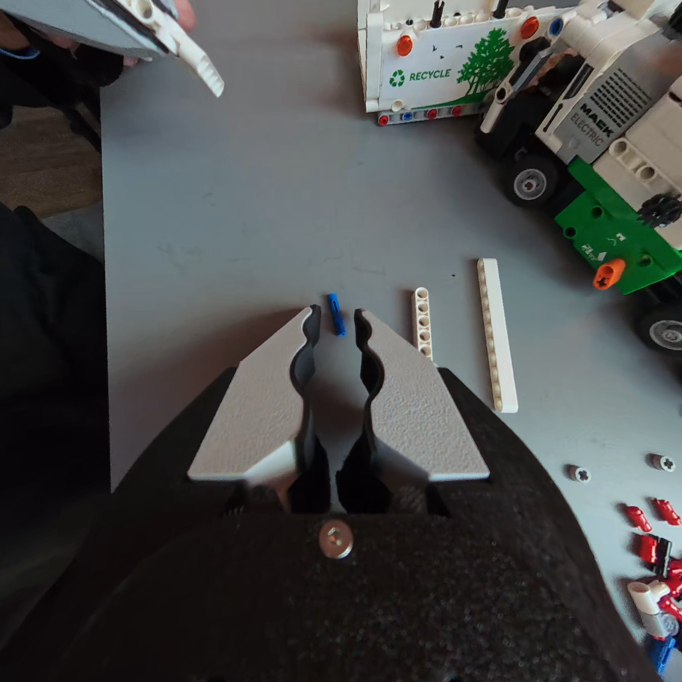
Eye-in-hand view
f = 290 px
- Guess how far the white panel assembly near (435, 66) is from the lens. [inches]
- It's 6.5 inches away.
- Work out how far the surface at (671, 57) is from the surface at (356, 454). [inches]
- ~8.3 inches
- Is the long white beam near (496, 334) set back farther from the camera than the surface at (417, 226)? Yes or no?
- No.
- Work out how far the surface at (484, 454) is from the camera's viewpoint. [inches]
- Looks like 2.7 inches.
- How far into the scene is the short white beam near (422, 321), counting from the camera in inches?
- The depth is 6.2 inches.
